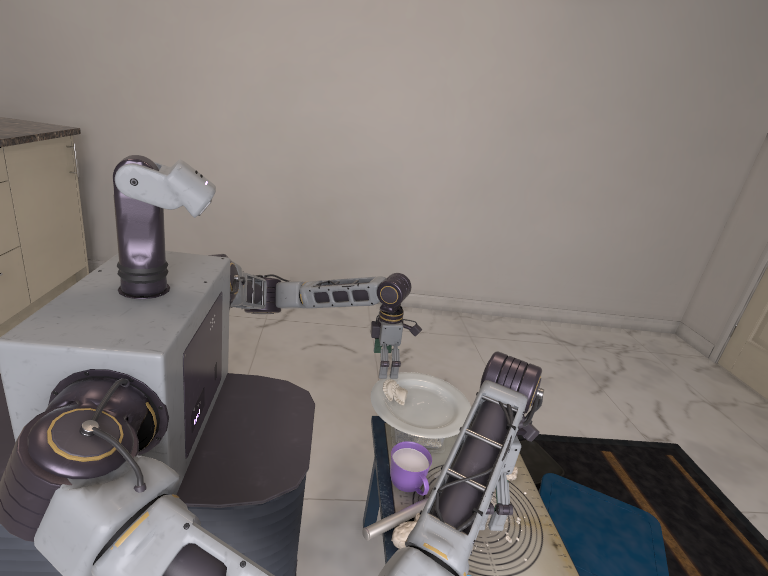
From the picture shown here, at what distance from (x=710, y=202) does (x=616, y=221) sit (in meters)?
0.628

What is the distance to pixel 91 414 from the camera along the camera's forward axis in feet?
1.554

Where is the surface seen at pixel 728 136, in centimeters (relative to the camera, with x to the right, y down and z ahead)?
(213.1, -93.7, 276.8)

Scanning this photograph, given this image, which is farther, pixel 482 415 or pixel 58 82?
pixel 58 82

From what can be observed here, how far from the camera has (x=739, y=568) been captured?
4.995ft

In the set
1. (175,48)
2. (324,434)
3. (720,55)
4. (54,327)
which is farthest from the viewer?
(720,55)

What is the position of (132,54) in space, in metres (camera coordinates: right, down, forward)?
(-1.319, -1.224, 2.346)

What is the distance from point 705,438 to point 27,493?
2.650 m

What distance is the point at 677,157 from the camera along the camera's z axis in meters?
2.797

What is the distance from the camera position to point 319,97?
2.499 metres

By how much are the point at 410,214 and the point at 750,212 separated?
2.157m

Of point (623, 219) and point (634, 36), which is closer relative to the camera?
point (634, 36)

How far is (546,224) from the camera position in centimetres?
290.9

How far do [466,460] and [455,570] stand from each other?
124 millimetres

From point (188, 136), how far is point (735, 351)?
3.579m

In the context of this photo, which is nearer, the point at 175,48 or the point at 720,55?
the point at 175,48

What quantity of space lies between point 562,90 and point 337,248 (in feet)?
5.321

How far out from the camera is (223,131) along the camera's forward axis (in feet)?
8.305

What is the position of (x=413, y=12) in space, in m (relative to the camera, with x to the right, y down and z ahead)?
(0.156, -1.458, 2.368)

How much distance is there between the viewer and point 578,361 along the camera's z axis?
106.63 inches

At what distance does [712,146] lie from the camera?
2786 mm

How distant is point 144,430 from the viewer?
0.565 metres

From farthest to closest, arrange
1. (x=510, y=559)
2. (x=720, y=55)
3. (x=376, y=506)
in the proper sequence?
(x=720, y=55) → (x=376, y=506) → (x=510, y=559)
